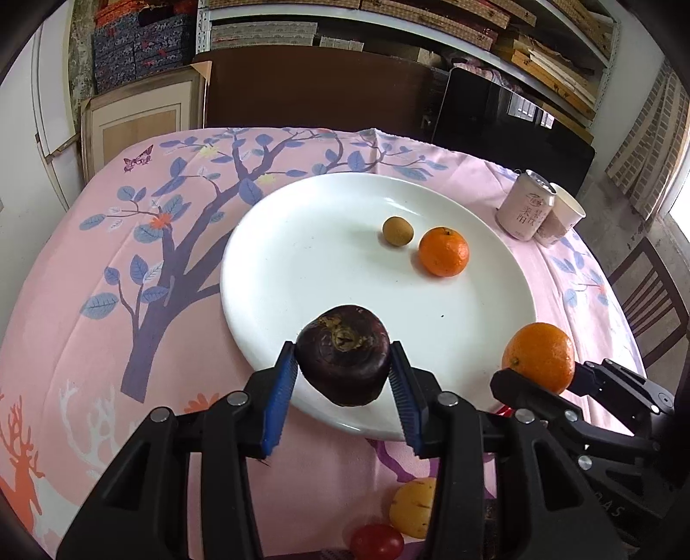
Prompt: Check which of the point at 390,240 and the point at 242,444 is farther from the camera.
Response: The point at 390,240.

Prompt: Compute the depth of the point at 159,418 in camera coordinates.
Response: 2.4in.

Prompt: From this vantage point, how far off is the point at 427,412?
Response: 2.8in.

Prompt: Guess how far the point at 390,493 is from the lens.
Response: 4.9in.

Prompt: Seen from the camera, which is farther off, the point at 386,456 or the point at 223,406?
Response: The point at 386,456.

